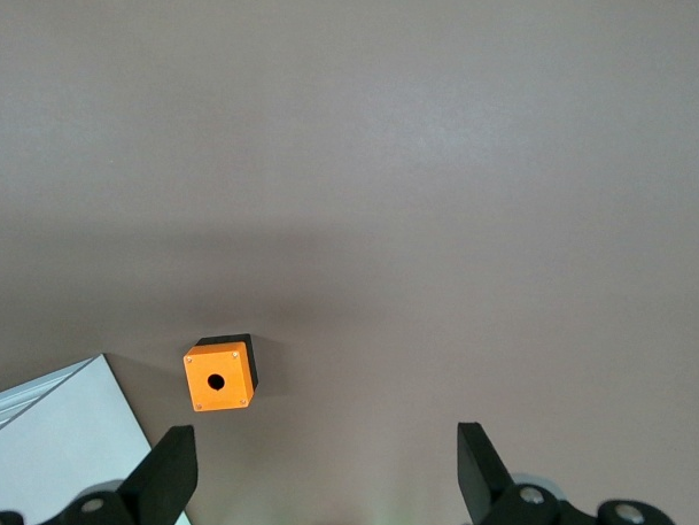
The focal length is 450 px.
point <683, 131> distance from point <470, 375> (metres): 0.411
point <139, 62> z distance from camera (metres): 0.545
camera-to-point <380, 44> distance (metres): 0.532
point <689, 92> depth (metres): 0.532
